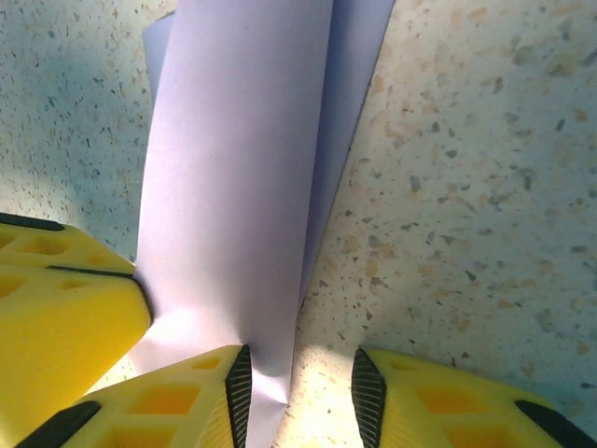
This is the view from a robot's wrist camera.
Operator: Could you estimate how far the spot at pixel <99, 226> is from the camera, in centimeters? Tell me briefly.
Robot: Along the camera's viewing axis, the spot at pixel <99, 226> is 15.4 centimeters out.
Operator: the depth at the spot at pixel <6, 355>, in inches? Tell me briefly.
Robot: The spot at pixel <6, 355> sits 2.7 inches from the camera.
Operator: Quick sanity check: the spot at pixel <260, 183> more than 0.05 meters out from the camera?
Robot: yep
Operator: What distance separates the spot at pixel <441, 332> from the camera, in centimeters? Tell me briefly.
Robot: Looking through the camera, the spot at pixel <441, 332> is about 7.7 centimeters away.
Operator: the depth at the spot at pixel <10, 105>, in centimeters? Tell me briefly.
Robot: In this image, the depth of the spot at pixel <10, 105> is roughly 17.5 centimeters.
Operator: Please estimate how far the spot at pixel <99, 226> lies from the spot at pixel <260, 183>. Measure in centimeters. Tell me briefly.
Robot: Straight-line distance, the spot at pixel <99, 226> to the spot at pixel <260, 183>: 10.3 centimeters.
